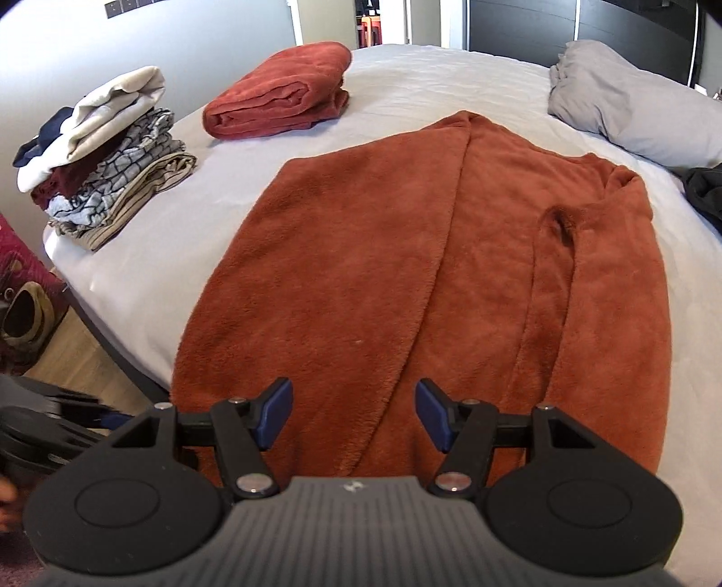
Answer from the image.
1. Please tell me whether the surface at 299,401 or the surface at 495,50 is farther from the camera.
the surface at 495,50
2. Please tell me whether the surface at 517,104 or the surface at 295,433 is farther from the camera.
the surface at 517,104
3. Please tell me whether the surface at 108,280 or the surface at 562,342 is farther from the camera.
the surface at 108,280
